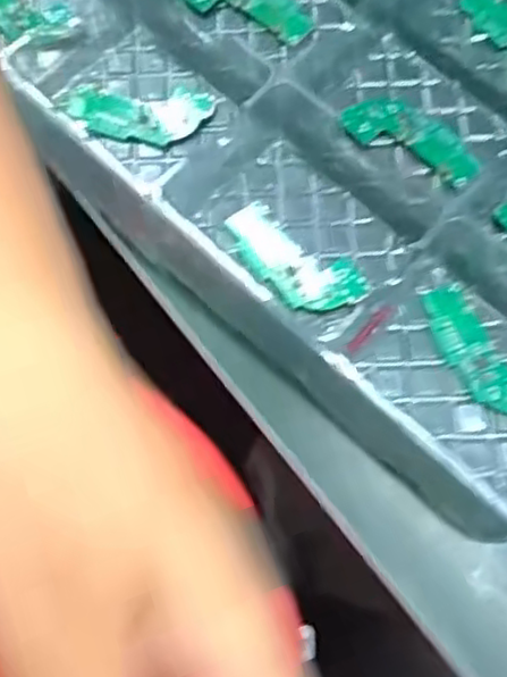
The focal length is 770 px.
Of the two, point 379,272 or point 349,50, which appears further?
point 349,50

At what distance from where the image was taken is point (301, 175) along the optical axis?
332 mm

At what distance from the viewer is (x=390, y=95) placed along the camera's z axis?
34.1 centimetres

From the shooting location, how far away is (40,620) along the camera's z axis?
0.431ft

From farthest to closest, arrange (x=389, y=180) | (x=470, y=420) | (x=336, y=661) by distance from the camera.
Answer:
1. (x=336, y=661)
2. (x=389, y=180)
3. (x=470, y=420)

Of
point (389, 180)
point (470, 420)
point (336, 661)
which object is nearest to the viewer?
point (470, 420)

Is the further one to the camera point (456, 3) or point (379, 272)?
point (456, 3)

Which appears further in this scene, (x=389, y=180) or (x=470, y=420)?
(x=389, y=180)

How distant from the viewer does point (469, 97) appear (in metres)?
0.341

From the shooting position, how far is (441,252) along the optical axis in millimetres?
313

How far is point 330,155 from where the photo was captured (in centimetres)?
33.2

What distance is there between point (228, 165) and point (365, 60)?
8.4 cm

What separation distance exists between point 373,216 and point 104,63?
5.67 inches

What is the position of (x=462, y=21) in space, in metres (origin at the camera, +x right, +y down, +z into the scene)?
(0.098, -0.148, 0.351)

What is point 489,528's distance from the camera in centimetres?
27.5

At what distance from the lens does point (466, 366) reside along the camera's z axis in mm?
301

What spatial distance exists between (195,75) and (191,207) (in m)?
0.069

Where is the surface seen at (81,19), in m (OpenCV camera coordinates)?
(-0.081, -0.149, 0.354)

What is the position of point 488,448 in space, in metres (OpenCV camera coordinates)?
(0.090, 0.042, 0.294)

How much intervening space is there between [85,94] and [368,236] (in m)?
0.144

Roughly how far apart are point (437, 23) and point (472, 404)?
18.1 cm

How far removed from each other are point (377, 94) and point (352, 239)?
0.236ft

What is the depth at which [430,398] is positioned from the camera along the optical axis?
30.0cm
